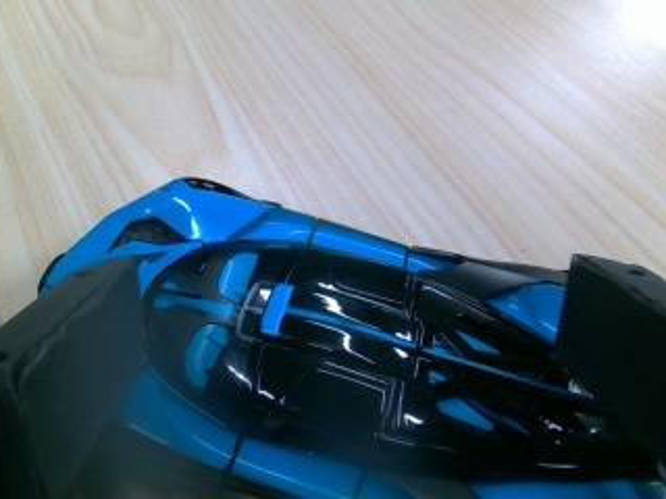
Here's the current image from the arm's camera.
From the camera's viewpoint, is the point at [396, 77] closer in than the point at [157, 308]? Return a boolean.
False
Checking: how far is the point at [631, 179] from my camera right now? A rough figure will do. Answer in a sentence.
Measured from the camera, the point at [631, 179] is 17 cm away.
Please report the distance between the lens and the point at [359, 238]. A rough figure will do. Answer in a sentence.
From the viewpoint of this photo, the point at [359, 238] is 11 cm away.
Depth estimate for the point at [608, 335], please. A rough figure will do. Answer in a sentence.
The distance from the camera to the point at [608, 335] comes out to 8 cm.
